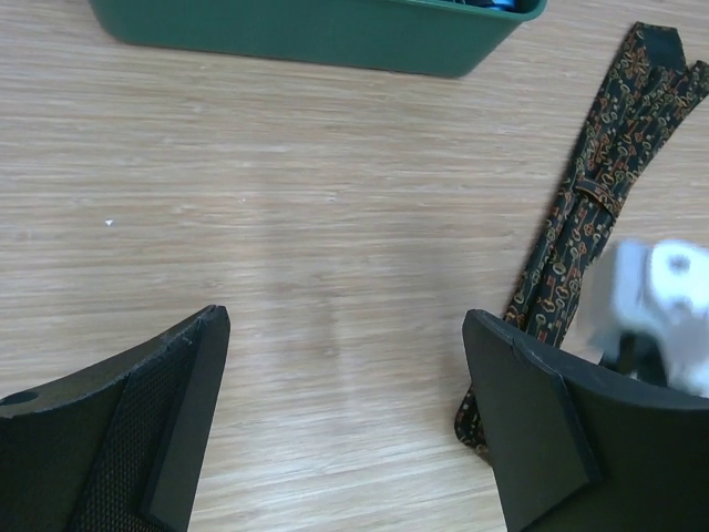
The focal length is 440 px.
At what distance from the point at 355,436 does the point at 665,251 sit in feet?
0.681

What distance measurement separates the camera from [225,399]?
10.52 inches

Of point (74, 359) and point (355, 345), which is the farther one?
point (355, 345)

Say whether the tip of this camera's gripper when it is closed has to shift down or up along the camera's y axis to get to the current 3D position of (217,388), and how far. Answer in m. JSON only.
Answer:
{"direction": "down", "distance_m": 0.020}

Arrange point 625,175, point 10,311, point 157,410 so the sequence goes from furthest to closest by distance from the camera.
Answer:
point 625,175 > point 10,311 > point 157,410

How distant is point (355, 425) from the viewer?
28.6cm

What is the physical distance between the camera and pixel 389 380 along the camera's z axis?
0.299 metres

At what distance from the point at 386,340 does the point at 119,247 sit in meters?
0.183

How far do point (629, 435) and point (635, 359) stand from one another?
104 millimetres

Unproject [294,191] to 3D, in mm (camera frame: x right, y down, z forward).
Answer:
(-43, -54, 307)

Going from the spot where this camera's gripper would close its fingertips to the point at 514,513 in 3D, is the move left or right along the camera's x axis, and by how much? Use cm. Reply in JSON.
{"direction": "right", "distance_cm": 4.3}

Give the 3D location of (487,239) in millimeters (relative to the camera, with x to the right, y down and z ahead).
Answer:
(105, -23, 344)

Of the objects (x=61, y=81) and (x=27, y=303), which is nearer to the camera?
(x=27, y=303)

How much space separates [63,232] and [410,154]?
0.242m

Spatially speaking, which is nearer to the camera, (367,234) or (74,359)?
(74,359)

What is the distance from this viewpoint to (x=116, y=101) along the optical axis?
28.4 centimetres

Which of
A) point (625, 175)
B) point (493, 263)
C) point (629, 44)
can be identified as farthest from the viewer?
point (629, 44)

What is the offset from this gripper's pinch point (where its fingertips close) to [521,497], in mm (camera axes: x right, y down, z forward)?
(43, 36, -47)

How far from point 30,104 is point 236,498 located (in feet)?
0.899

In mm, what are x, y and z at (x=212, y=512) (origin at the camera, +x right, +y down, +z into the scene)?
(-84, 143, 253)

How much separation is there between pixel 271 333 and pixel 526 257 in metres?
0.211

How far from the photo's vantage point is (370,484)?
0.924ft

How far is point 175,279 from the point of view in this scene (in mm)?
273

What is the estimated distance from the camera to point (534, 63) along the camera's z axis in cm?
39.6

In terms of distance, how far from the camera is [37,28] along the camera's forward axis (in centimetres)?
27.9

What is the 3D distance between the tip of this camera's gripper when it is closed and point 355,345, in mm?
152

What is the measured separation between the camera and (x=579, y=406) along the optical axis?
0.076m
